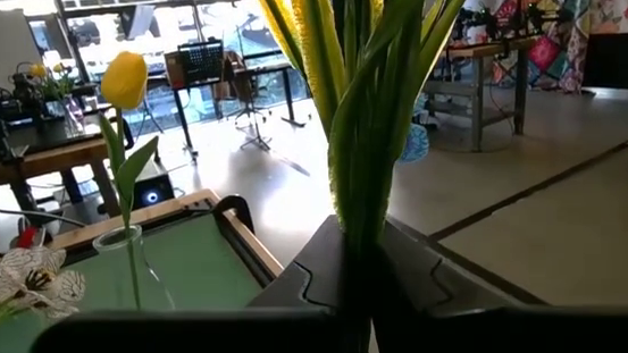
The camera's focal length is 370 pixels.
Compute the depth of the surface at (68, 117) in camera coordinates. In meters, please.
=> 2.067 m
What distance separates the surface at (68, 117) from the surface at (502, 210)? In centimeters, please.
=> 258.4 cm
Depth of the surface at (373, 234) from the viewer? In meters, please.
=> 0.087 m
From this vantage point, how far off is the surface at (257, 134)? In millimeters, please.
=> 4506 mm
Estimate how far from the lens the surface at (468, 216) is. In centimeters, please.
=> 224.3 cm
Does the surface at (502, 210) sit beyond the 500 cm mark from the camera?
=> No
